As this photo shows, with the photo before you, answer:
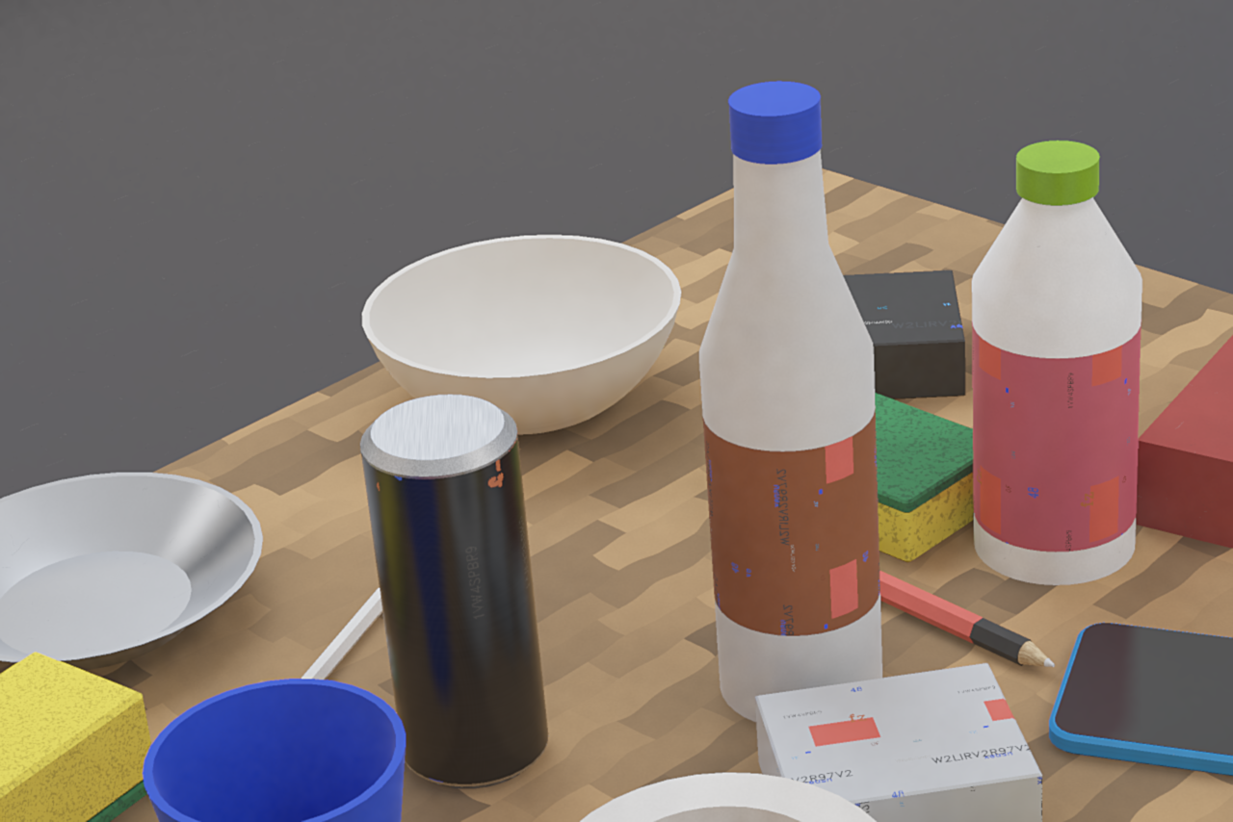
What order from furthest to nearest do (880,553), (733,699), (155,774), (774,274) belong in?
(880,553) → (733,699) → (774,274) → (155,774)

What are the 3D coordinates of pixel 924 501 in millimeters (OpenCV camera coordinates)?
(121, 36, 1027)

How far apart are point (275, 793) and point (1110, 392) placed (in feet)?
1.13

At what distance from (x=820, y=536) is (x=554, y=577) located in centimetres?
17.0

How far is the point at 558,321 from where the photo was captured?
3.976 feet

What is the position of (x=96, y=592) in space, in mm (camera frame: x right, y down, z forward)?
(-209, 73, 1052)

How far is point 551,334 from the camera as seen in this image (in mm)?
1211

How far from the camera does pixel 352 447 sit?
1.15 m

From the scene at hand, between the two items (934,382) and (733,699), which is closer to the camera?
(733,699)

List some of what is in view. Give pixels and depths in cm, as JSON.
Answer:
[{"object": "box", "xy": [906, 747], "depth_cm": 87.9}]

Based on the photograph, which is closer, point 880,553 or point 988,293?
point 988,293

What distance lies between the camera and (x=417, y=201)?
2.93 metres

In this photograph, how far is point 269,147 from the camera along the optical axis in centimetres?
309.9

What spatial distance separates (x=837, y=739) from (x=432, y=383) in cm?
29.8

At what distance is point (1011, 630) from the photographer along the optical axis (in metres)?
0.97

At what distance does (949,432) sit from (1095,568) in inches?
3.52

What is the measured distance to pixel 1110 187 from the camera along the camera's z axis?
9.280ft

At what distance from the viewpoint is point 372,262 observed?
110.03 inches
